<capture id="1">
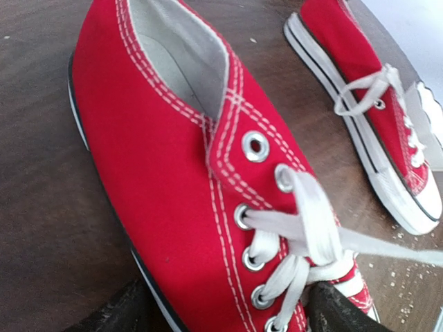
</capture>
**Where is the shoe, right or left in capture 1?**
Right.

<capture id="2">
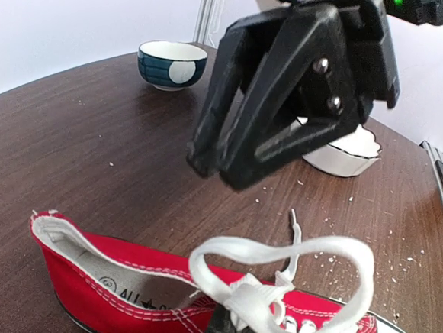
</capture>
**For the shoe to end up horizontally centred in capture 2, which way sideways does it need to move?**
Right.

